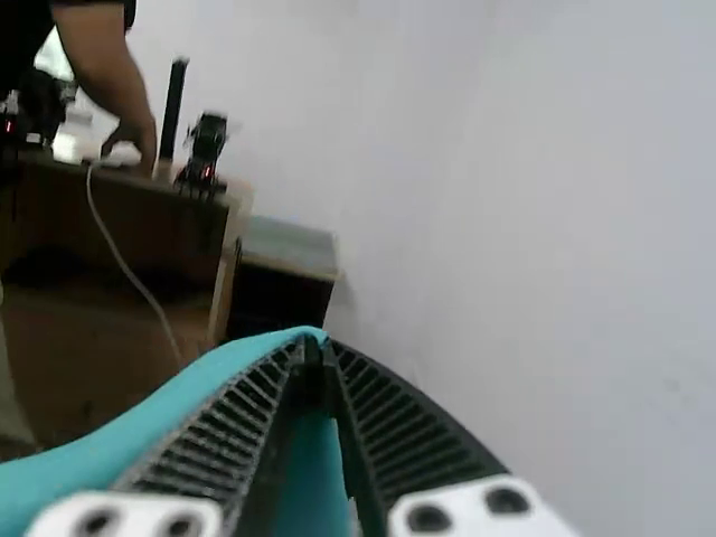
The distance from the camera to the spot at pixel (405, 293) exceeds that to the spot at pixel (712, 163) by 27.6 in.
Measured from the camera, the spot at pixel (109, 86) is 27.4 in away.
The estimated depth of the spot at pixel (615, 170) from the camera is 27.3 in.
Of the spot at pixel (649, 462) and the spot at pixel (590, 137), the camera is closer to the spot at pixel (649, 462).
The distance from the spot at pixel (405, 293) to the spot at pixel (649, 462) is 29.4 in.
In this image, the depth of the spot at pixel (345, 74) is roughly 53.2 in.
